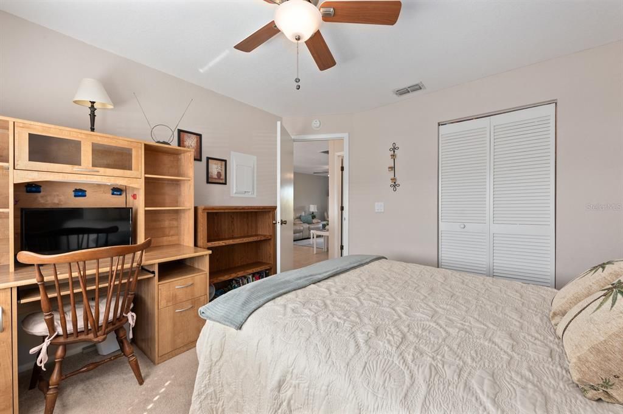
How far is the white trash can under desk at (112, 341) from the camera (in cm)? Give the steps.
Edge pixels: (96, 350), (130, 330)
Real span ~ 29.7 cm
Apparent span = sqrt((130 - 96)**2 + (350 - 330)**2) = 39 px
Focal length ~ 270 px
Distance from the camera = focal length * real span / apparent span = 270 * 29.7 / 39 = 205.6 cm
